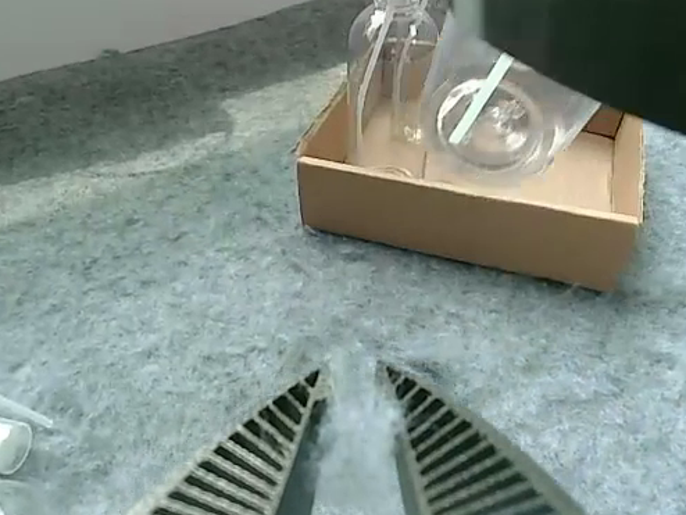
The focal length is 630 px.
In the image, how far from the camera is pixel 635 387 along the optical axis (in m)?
0.243

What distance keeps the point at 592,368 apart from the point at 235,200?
193mm

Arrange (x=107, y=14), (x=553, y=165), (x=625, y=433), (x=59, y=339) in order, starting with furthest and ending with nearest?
(x=107, y=14)
(x=553, y=165)
(x=59, y=339)
(x=625, y=433)

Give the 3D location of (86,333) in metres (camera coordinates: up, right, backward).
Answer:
(-0.032, -0.105, -0.262)

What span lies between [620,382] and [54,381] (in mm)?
221

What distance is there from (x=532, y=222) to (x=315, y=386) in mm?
169

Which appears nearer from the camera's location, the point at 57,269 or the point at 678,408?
the point at 678,408

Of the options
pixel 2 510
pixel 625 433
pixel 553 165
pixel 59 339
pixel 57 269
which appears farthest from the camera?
pixel 553 165

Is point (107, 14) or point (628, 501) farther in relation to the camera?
point (107, 14)

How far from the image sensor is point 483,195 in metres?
0.267

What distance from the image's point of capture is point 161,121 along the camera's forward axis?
39.0cm

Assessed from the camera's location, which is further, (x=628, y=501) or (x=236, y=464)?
(x=628, y=501)

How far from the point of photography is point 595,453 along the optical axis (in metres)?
0.222

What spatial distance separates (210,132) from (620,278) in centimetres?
24.3

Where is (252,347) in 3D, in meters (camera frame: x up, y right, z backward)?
(-0.037, -0.037, -0.257)

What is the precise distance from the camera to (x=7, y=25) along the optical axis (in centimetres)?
40.7

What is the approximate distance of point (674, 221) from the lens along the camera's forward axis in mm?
323

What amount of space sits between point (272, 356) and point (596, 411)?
5.04 inches

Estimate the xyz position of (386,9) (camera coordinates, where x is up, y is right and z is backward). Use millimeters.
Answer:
(106, 19, -272)

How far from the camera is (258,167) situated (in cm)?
35.6

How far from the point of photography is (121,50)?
457 millimetres

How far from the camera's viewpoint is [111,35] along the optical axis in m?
0.447

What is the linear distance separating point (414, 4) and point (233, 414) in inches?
7.22
